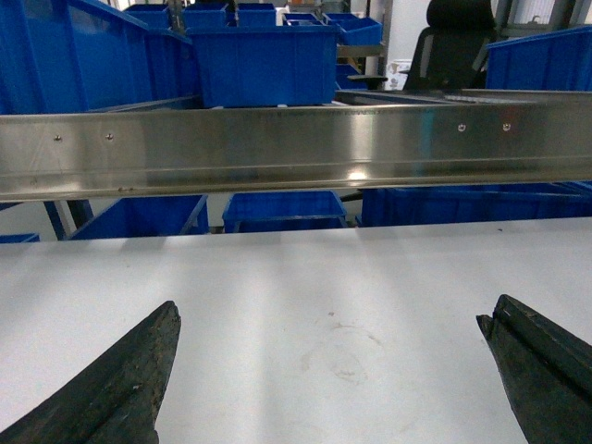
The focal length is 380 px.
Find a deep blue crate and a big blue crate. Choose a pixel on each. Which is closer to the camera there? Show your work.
Deep blue crate: pixel (299, 80), depth ≈ 87.1 cm
Big blue crate: pixel (553, 60), depth ≈ 97.9 cm
Compare the depths: 87.1 < 97.9
Closer: deep blue crate
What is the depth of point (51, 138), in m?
0.420
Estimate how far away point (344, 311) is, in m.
0.398
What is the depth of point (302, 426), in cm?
28.8
